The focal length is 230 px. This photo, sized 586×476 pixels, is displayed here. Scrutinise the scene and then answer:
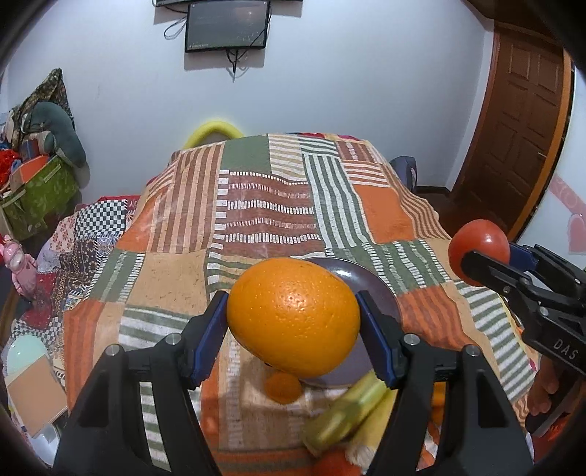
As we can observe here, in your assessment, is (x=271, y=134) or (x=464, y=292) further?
(x=271, y=134)

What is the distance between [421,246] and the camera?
0.394m

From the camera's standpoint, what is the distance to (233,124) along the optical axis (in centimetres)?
109.3

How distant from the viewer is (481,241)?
0.107m

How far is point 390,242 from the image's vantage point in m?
0.397

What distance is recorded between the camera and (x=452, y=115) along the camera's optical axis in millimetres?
1338

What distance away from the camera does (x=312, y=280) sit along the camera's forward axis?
0.093m

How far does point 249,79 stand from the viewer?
0.943 m

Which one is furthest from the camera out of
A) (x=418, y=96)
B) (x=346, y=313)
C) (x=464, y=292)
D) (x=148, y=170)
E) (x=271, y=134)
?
(x=418, y=96)

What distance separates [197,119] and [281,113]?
1.521 feet

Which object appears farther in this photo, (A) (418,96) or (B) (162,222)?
(A) (418,96)

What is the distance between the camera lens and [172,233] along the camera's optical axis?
0.359m

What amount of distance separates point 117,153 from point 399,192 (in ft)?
4.641

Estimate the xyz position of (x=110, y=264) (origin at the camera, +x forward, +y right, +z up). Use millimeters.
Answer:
(279, -303, -47)

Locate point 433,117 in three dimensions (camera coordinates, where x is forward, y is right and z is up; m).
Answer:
(1.328, 1.087, 0.926)

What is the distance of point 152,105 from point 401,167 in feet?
5.059

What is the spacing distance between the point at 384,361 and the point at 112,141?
1.468 metres
